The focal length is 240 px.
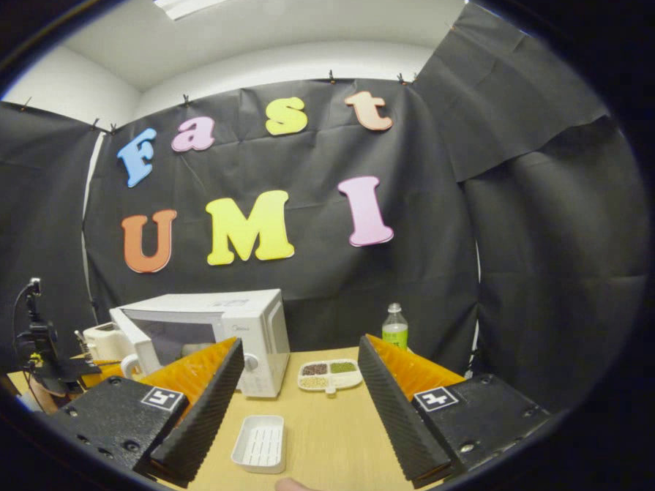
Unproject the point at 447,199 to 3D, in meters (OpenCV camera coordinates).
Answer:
(0.528, -0.223, 0.909)

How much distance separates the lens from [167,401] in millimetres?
53

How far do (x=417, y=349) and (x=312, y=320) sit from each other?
1.578 feet

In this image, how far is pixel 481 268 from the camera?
839 mm

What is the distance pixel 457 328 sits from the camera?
866 mm

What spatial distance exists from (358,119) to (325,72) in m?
0.487

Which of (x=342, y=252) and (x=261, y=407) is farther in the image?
(x=342, y=252)

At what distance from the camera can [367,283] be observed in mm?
882

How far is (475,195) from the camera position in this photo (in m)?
0.810

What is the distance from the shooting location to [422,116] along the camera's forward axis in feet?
3.083

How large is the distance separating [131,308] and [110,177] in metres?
0.960

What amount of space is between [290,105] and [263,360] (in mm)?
1144

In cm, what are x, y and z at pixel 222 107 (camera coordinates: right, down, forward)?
(-49.3, -80.1, 90.1)

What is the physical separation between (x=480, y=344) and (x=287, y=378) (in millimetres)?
848

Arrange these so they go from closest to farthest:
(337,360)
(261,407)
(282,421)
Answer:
(282,421)
(261,407)
(337,360)

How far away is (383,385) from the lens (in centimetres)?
9.7

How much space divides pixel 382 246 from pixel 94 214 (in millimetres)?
1449

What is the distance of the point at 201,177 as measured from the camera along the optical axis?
87.7 centimetres

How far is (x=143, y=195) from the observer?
0.832m

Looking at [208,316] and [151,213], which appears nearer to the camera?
[208,316]

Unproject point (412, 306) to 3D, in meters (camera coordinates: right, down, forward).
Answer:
(0.349, 0.276, 0.877)

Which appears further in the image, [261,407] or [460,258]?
[460,258]

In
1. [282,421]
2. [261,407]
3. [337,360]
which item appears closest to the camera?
[282,421]
